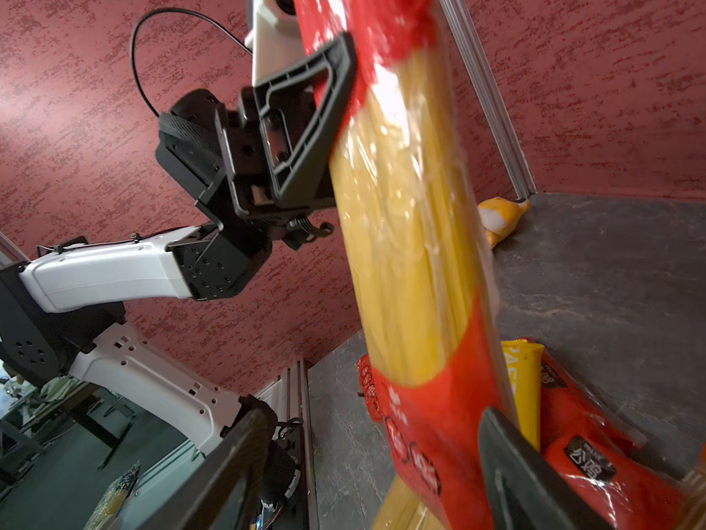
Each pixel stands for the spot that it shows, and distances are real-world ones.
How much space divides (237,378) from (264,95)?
0.73 m

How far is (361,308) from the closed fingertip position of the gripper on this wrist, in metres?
0.06

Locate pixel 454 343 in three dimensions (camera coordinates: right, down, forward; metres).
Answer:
(0.035, 0.025, 0.100)

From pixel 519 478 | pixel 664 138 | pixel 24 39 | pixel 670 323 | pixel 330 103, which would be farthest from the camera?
pixel 24 39

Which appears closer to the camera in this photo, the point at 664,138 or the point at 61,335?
the point at 61,335

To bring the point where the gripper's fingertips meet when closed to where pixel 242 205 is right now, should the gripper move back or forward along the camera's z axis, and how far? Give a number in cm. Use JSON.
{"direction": "forward", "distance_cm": 8.1}

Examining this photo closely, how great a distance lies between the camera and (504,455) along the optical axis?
0.07 meters

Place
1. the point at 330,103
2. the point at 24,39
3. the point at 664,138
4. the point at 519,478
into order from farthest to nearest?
1. the point at 24,39
2. the point at 664,138
3. the point at 330,103
4. the point at 519,478

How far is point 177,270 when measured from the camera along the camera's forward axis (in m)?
0.29

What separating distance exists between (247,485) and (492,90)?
83.1cm

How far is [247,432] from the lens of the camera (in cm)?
8.2

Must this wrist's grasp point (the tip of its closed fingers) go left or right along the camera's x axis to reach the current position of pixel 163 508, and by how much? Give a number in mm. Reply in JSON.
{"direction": "left", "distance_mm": 41}

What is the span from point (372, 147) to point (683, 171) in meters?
0.62

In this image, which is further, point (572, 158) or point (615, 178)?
point (572, 158)

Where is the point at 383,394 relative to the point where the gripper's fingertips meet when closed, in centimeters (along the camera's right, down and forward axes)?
(1.1, 0.9, 4.7)

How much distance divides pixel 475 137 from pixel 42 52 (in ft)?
2.88

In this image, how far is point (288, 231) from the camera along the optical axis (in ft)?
0.85

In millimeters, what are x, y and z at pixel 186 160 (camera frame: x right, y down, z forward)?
(-139, -82, 256)

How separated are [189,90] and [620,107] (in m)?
0.78

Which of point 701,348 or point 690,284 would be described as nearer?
point 701,348

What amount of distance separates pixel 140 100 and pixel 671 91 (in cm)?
88.7

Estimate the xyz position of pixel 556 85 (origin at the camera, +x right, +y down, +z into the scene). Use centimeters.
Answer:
(39.4, -32.6, 54.7)

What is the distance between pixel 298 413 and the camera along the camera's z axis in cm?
61.5

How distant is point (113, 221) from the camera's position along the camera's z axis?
0.63 metres

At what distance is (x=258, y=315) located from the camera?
73.3 centimetres

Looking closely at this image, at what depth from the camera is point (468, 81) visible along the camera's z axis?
0.69 meters

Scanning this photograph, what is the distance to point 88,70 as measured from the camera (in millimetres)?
561
